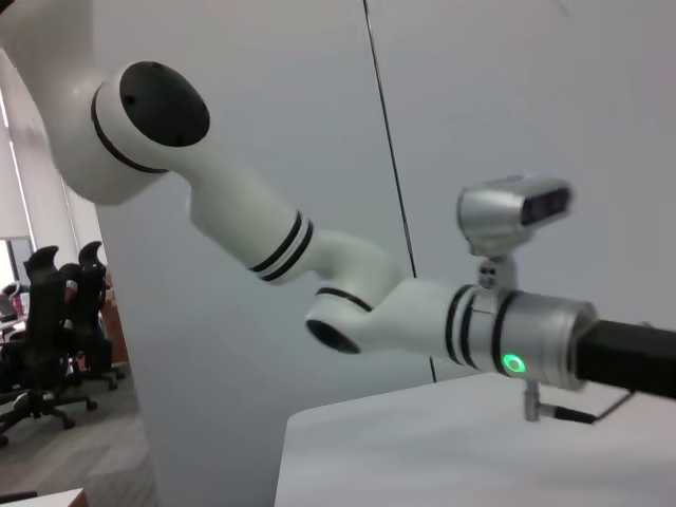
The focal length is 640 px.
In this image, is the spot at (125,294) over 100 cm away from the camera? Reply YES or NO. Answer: NO
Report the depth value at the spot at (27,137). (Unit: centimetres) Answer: roughly 433.1 cm
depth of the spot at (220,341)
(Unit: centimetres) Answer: roughly 82.3 cm
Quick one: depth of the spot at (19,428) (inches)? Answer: roughly 126.1 in
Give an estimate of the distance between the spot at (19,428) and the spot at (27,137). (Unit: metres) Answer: roughly 2.060 m
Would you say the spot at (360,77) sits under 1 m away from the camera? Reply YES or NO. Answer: YES
